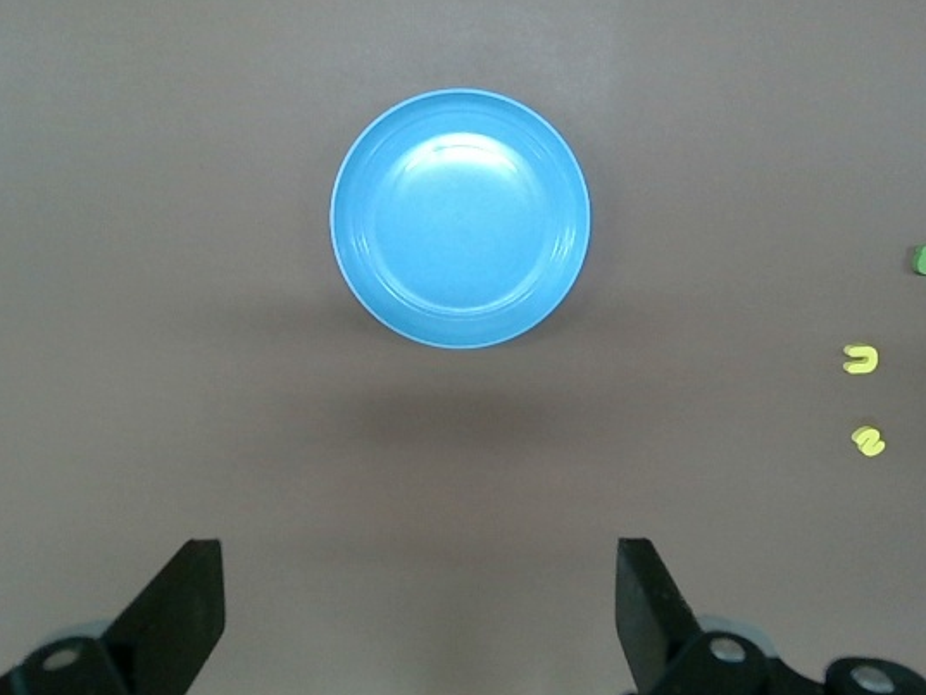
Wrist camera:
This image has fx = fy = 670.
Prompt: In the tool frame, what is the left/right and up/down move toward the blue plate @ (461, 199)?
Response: 8 millimetres right, then 109 millimetres up

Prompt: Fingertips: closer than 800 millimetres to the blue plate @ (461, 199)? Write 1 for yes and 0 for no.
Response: 1

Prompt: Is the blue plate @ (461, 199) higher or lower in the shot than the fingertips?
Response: higher

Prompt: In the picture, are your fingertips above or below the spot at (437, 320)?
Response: below

